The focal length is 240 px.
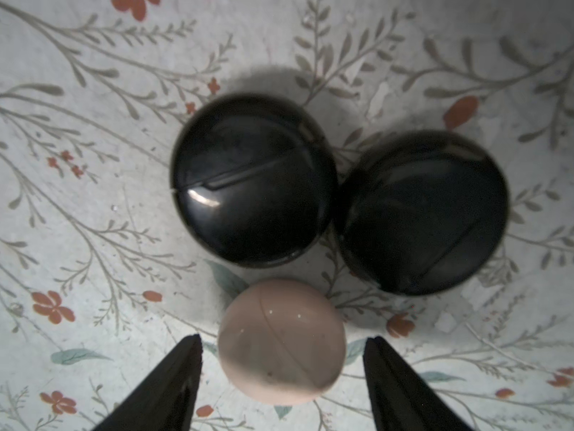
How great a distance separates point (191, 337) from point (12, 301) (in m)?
0.090

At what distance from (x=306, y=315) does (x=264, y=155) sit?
53mm

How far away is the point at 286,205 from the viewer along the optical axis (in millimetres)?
67

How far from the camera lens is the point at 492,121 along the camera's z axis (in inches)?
3.00

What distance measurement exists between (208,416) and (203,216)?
12.0 centimetres

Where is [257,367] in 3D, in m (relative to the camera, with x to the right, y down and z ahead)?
(-0.011, 0.051, 0.087)

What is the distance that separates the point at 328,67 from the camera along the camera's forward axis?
72mm

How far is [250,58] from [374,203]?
5.4cm

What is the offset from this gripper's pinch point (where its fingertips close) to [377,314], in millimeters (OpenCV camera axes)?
(38, -10, 8)

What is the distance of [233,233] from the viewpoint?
0.071 metres

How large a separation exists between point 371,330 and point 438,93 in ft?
0.291

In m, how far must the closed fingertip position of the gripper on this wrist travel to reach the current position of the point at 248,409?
0.060

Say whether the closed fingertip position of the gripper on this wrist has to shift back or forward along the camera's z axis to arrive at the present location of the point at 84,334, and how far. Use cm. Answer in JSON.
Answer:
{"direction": "forward", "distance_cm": 1.8}

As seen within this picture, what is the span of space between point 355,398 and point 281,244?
100mm

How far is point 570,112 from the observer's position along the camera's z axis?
7.5 cm

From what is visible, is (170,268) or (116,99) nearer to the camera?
(116,99)

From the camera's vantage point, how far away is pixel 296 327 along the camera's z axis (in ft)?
0.275

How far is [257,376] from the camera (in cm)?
8.8

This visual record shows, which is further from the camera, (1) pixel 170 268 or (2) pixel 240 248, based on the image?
(1) pixel 170 268

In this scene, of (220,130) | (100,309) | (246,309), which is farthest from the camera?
(100,309)

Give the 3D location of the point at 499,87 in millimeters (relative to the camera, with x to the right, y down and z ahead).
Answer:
(64, -36, 73)

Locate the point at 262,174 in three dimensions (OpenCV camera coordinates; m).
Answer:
(-0.007, -0.010, 0.065)

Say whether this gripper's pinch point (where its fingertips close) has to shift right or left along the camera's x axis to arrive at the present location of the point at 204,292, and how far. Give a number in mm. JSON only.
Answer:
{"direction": "left", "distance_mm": 35}

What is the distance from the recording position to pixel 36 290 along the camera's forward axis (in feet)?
0.345

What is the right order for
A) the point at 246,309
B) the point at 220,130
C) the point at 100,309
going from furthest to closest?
the point at 100,309 > the point at 246,309 > the point at 220,130

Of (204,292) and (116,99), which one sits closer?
(116,99)

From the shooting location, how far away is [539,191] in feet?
0.274
